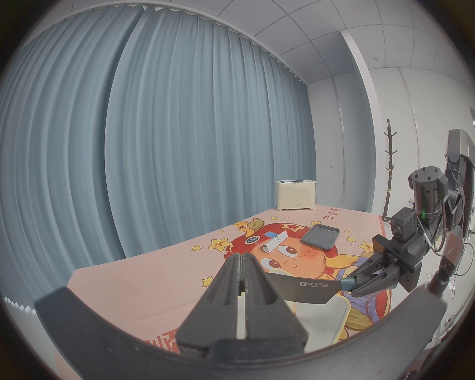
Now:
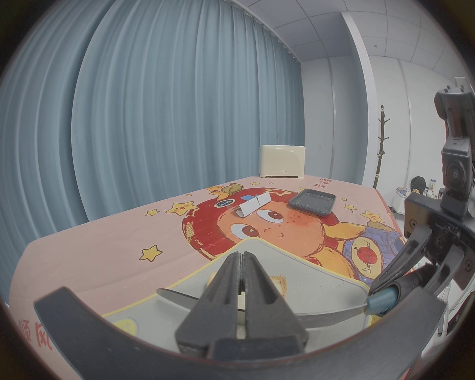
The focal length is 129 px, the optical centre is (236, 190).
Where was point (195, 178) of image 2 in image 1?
[217, 206]
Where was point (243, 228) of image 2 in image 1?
[269, 262]
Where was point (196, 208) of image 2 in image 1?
[231, 245]
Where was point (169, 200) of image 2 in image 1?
[207, 236]
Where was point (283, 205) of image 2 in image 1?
[297, 241]
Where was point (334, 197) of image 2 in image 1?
[338, 230]
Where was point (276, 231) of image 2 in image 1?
[291, 263]
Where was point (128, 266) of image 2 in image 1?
[195, 292]
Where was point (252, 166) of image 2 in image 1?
[268, 193]
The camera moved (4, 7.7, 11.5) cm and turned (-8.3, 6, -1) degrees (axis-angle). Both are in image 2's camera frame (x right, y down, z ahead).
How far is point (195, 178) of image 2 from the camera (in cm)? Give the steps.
Match in image 1: (217, 206)
Lens distortion: small
Without the rotation = (217, 206) rotated by (8.3, -6, 1) degrees = (203, 187)
Shift in y = 187 - 178 = 9 px, too small to triangulate
Estimated depth ≈ 98.0 cm
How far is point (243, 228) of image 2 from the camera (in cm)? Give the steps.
Match in image 1: (269, 262)
Lens distortion: too large to triangulate
Estimated depth ≈ 23.6 cm
